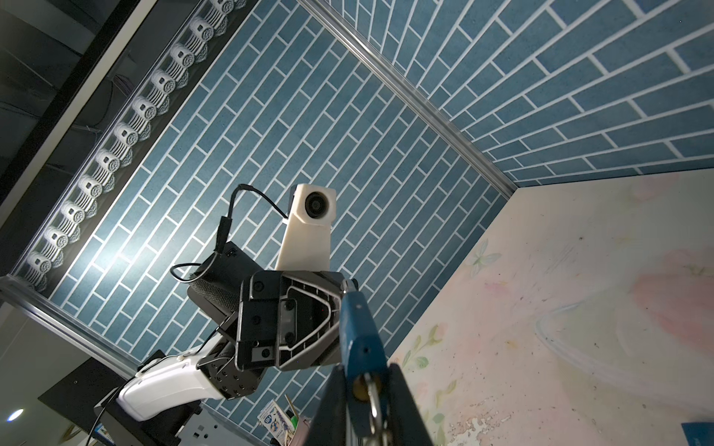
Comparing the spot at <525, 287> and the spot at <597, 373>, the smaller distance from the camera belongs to the spot at <597, 373>.
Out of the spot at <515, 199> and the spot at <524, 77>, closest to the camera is the spot at <524, 77>.
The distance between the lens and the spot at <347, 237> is 71.9cm.
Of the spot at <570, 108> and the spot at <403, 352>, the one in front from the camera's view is the spot at <570, 108>.
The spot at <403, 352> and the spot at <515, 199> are 48.3cm apart.
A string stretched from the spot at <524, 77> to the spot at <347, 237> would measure 50.4cm.
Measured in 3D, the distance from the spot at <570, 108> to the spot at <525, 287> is 29.4cm.
